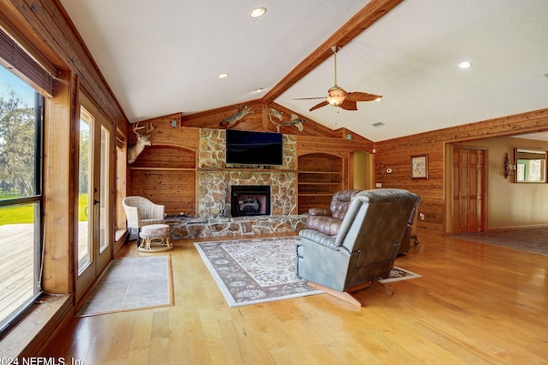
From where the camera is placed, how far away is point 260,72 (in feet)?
16.7

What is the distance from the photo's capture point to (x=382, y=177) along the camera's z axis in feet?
28.7

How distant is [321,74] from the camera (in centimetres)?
560

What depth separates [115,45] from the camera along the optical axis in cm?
287

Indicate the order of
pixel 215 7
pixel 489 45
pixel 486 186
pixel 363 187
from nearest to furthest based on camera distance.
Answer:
pixel 215 7 < pixel 489 45 < pixel 486 186 < pixel 363 187

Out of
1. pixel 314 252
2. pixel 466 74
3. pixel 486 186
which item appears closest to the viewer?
pixel 314 252

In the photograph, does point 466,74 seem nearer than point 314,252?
No

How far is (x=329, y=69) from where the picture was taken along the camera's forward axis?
5363 mm

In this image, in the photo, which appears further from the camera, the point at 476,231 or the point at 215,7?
the point at 476,231

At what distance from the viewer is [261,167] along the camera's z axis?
300 inches

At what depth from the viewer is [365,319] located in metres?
2.55

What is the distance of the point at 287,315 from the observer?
262 cm

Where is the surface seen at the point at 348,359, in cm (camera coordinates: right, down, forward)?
(52, 123, 196)

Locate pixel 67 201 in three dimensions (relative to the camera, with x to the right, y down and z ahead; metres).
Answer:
(-1.77, 0.16, 2.45)

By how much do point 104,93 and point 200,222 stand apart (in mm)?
3466

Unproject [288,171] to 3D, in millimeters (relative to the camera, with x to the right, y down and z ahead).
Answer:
(401, -299, 7782)

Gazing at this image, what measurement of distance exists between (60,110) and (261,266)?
3.01 metres

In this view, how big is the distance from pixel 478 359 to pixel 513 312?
3.68ft

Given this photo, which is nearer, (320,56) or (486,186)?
(320,56)

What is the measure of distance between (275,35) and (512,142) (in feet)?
26.4

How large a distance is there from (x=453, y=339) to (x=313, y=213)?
386 cm

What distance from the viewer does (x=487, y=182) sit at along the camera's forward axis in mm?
7641

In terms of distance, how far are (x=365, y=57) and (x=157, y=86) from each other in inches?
133
